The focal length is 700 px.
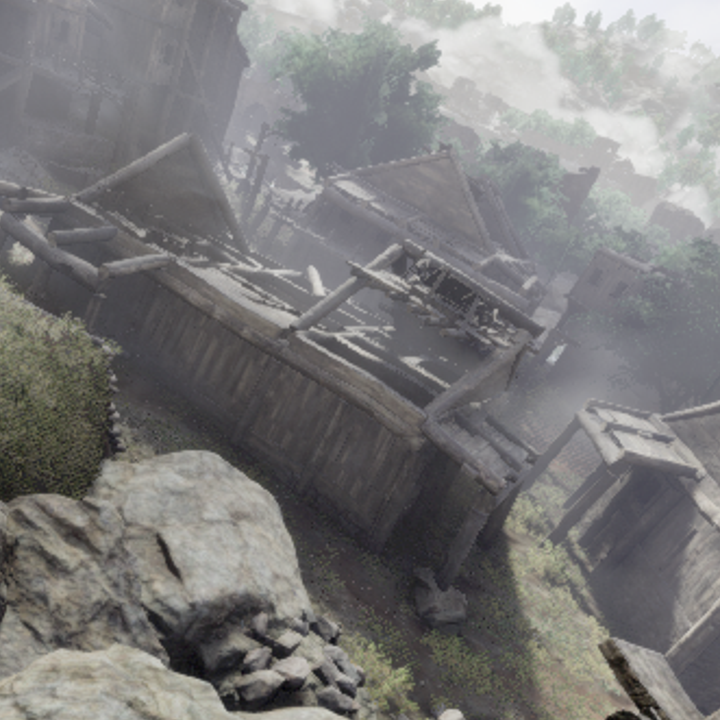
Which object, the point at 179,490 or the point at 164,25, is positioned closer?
the point at 179,490

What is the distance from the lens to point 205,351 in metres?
20.4

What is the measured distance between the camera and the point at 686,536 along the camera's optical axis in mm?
21770

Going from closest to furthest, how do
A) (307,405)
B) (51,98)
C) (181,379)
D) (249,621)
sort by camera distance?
(249,621), (307,405), (181,379), (51,98)

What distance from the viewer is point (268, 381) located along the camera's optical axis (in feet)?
63.8

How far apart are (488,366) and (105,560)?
41.9 feet

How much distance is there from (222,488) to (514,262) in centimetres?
2961

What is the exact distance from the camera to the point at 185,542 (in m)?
12.7

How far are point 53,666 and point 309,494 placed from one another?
1326 centimetres

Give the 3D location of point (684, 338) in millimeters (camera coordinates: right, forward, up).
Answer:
(14910, 36624, 633)

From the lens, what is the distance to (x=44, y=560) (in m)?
9.20

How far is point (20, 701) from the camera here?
5.41 metres

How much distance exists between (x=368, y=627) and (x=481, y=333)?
832 centimetres

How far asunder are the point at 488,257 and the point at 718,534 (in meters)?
19.1

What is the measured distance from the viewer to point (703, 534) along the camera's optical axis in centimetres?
2108

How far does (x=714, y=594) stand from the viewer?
63.3 ft

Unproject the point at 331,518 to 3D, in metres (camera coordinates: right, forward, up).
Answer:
(-0.82, 18.55, -4.34)

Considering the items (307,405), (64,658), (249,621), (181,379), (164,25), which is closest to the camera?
(64,658)

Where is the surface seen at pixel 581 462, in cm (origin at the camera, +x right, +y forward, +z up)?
(1060, 3619, -530)

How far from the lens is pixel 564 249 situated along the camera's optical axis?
85.3 meters

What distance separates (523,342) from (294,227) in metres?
19.1

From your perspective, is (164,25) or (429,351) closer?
(429,351)

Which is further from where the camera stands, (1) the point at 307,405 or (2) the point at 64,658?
(1) the point at 307,405
